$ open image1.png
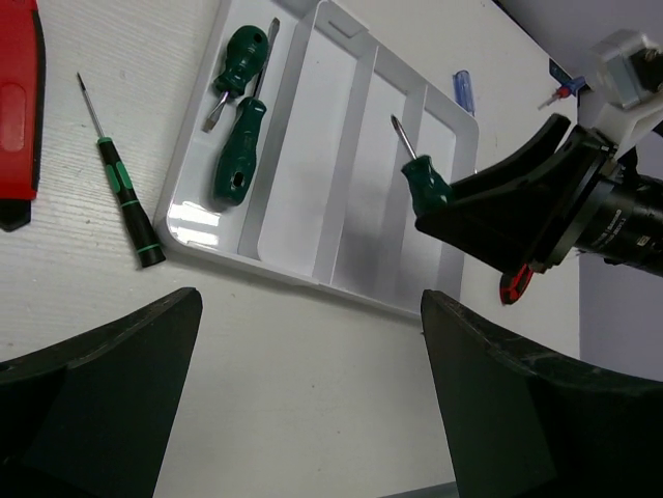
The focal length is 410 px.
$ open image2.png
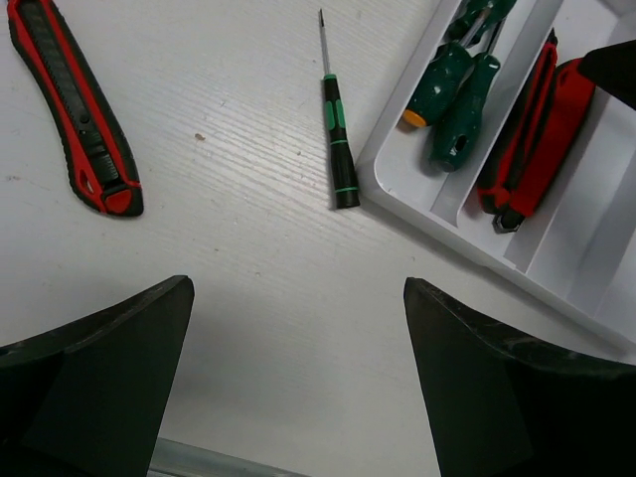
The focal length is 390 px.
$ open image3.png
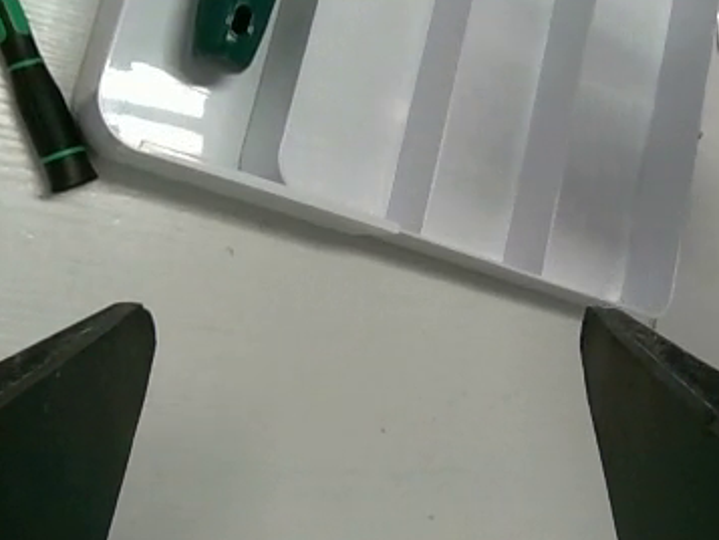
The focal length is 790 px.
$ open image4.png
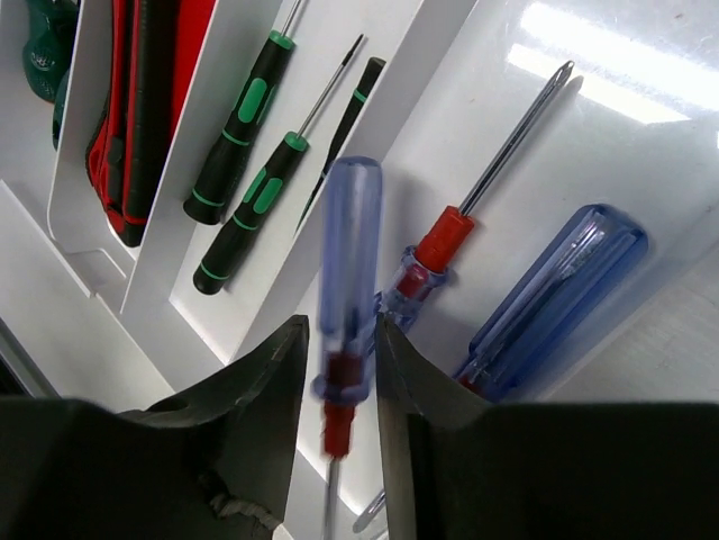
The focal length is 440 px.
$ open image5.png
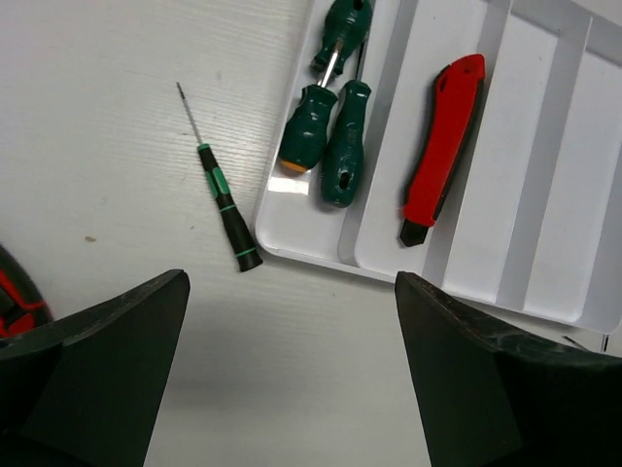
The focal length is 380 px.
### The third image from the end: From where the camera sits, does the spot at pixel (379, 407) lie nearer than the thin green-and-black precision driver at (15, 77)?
no

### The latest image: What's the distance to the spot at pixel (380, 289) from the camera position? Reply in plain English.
Somewhere near 32.1 cm.

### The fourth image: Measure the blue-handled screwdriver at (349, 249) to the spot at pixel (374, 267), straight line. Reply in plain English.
About 1.2 cm apart.

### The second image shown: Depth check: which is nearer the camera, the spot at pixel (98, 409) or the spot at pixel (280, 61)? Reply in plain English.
The spot at pixel (98, 409) is nearer the lens.

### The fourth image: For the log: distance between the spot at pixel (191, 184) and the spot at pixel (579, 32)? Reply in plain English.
Close to 18.0 cm.

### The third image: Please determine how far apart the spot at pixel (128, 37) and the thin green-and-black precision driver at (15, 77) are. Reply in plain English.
4.8 cm

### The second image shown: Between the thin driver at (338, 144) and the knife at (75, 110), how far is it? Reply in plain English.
About 17.1 cm apart.

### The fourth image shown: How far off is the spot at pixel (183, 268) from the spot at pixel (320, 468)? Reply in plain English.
Around 14.1 cm.

